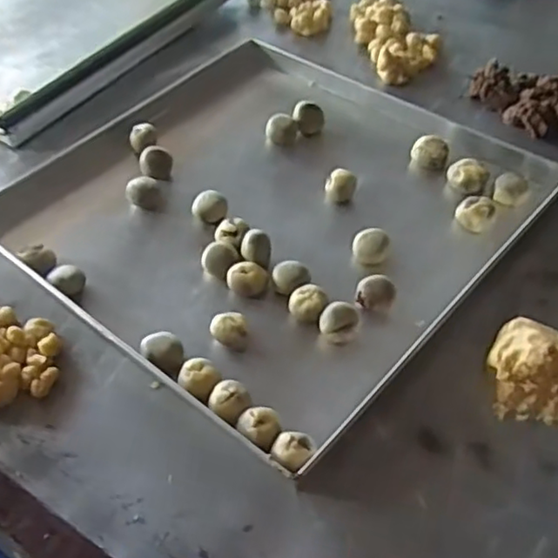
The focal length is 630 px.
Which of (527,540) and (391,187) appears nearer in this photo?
(527,540)

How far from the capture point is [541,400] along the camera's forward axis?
577 mm

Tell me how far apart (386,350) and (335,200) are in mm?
227

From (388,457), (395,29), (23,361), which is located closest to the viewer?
(388,457)

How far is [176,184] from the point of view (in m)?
0.789

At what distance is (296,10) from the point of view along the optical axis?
1057mm

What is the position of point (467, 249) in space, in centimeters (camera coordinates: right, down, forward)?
(21.1, -3.0, 72.7)

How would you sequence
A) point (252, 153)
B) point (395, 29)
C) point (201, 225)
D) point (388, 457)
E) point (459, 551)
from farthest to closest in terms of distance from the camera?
point (395, 29) → point (252, 153) → point (201, 225) → point (388, 457) → point (459, 551)

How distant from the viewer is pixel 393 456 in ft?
1.777

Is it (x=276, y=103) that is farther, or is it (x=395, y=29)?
(x=395, y=29)

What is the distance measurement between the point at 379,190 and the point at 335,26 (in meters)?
0.390

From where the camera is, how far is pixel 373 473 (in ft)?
1.739

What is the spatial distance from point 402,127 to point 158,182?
13.01 inches

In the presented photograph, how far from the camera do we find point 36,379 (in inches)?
23.00

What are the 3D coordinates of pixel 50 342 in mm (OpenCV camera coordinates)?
(-232, 65, 620)

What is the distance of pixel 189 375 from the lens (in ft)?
1.894

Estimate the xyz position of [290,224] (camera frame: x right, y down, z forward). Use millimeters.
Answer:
(12, -61, 751)

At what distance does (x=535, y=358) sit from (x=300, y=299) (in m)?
0.227

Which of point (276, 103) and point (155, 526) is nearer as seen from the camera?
point (155, 526)

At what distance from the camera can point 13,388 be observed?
1.904 ft

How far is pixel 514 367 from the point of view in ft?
1.914

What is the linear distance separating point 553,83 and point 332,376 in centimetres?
52.1

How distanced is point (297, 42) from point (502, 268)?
21.84 inches
